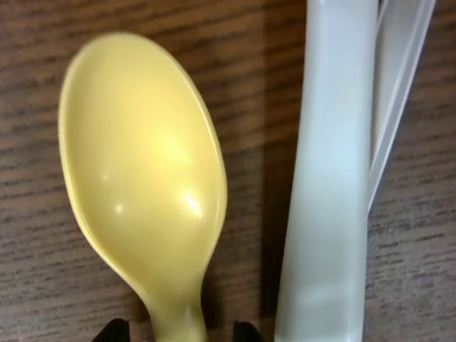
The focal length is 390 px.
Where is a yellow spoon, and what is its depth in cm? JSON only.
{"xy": [140, 151], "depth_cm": 7.9}
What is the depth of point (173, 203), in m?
0.08
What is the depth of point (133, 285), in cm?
8.9
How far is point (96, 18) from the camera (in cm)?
7.7
